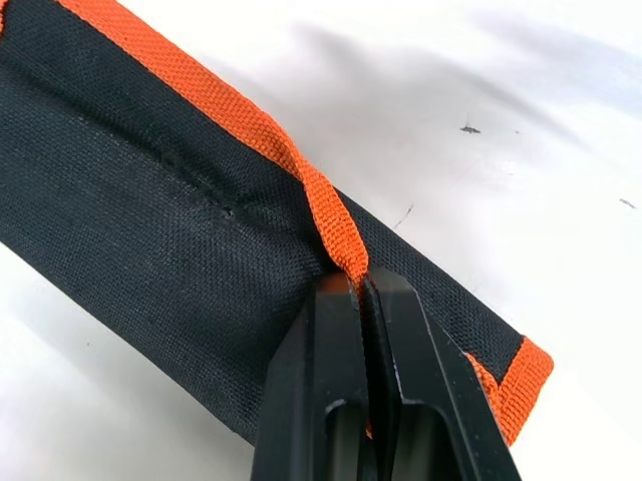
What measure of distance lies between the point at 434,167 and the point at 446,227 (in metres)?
0.025

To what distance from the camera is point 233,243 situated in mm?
95

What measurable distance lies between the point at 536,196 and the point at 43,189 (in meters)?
0.153

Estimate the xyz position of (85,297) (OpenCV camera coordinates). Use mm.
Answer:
(-56, 14, 93)

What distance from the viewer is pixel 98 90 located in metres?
0.104

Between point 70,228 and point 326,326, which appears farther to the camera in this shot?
point 70,228

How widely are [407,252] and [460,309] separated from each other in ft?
0.064

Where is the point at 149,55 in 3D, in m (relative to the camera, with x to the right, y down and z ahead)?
(-0.045, -0.049, 0.105)

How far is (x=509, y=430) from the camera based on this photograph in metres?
0.087

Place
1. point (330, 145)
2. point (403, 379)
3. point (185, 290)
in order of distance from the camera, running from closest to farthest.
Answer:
point (403, 379) → point (185, 290) → point (330, 145)

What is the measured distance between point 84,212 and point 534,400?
0.119 meters

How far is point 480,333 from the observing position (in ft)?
0.318

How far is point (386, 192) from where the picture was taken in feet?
0.427

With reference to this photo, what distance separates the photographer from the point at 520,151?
0.148 metres

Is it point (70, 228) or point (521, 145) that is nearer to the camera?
point (70, 228)

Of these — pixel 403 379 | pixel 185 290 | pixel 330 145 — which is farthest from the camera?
pixel 330 145

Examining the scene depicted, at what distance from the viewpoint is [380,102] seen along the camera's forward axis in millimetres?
150

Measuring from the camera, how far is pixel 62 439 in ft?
0.302

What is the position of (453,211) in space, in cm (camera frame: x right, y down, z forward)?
(4.6, -0.9, 13.2)

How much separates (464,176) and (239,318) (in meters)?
0.096

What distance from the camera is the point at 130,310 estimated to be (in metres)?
0.091

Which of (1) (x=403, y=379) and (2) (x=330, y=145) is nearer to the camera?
(1) (x=403, y=379)

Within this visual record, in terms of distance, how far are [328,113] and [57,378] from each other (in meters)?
0.114
